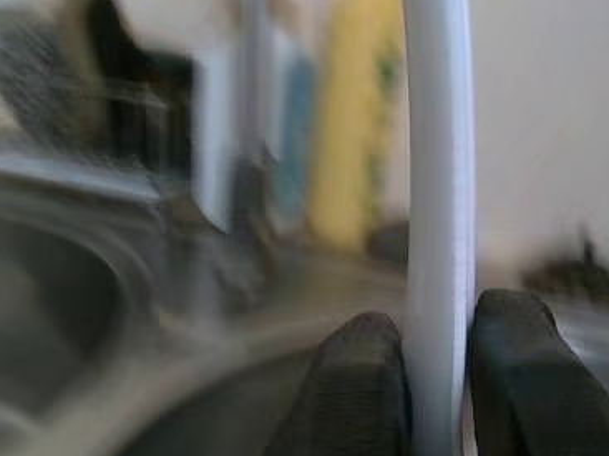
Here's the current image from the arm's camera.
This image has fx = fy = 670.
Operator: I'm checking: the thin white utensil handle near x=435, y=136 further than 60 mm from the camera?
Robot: Yes.
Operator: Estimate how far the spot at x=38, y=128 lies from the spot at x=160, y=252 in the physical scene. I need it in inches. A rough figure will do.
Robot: Approximately 6 in.
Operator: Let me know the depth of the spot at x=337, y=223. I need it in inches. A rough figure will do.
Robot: Approximately 18 in.
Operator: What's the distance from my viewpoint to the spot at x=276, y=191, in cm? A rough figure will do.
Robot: Approximately 45 cm.
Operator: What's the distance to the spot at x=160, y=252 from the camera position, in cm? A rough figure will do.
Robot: Approximately 43 cm.
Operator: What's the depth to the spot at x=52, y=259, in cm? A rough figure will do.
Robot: Approximately 45 cm.
